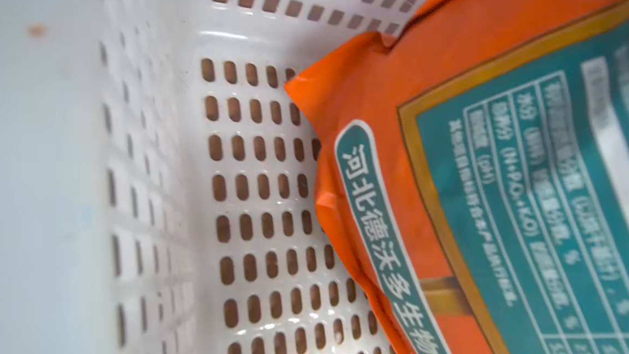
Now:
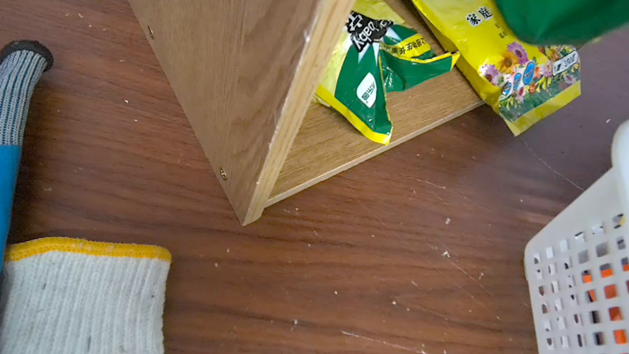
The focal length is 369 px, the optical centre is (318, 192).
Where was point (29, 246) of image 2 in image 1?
out of view
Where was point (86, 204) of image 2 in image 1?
out of view
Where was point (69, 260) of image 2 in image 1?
out of view
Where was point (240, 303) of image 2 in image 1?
out of view
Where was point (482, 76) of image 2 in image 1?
out of view
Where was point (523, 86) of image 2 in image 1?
out of view
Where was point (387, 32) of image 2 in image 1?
out of view
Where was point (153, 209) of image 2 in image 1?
out of view
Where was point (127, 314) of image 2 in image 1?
out of view
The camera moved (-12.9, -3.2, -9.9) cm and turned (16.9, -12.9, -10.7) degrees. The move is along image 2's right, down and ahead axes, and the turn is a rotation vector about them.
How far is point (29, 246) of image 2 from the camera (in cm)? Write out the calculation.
Same point in image 1: out of view, so can't triangulate
Estimated depth ≈ 17.6 cm
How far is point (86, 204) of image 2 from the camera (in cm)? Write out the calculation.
Same point in image 1: out of view, so can't triangulate
Estimated depth ≈ 19.8 cm
